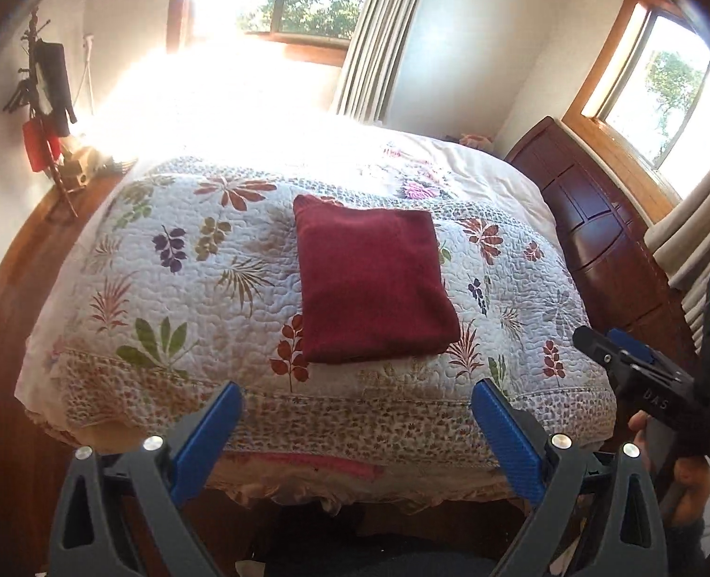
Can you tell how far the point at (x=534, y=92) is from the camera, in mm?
Roughly 1413 millimetres from the viewpoint.
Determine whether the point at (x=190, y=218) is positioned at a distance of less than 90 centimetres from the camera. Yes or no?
Yes
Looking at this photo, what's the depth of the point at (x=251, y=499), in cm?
It's 65.7 centimetres away.
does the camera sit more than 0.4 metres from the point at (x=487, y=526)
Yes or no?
Yes
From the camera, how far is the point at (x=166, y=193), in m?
It's 0.470 metres away.
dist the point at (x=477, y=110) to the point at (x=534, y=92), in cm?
It's about 50.1 centimetres.
